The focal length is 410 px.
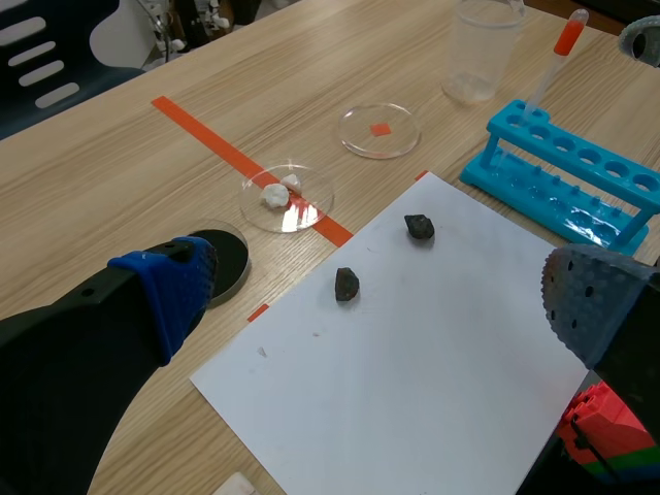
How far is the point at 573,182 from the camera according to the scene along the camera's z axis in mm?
406

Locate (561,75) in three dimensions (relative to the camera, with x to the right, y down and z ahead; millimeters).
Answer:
(293, -232, 517)

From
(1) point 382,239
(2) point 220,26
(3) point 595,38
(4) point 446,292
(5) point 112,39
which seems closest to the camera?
(4) point 446,292

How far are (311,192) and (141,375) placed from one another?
327 millimetres

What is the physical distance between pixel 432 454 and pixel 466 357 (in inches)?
2.93

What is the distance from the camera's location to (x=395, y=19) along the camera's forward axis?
0.609m

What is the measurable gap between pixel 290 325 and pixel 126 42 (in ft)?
6.220

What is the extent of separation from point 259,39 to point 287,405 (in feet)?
1.676

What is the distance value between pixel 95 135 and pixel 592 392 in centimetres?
53.3

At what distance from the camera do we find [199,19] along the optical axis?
1.847 meters

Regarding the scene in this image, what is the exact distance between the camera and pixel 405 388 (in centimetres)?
28.9

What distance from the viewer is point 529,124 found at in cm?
34.6

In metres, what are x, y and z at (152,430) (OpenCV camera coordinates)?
(-0.124, 0.120, 0.274)

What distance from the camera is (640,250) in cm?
35.7

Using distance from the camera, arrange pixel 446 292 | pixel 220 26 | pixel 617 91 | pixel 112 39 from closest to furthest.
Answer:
1. pixel 446 292
2. pixel 617 91
3. pixel 112 39
4. pixel 220 26

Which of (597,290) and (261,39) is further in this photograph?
(261,39)

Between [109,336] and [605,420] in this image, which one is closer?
[109,336]

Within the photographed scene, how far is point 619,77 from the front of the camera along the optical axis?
0.515m

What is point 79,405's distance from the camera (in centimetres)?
6.9

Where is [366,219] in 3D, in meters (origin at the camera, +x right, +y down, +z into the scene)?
(0.030, -0.034, 0.381)

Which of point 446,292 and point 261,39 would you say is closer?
point 446,292

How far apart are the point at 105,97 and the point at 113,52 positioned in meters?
1.484

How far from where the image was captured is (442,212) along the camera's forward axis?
38.4cm
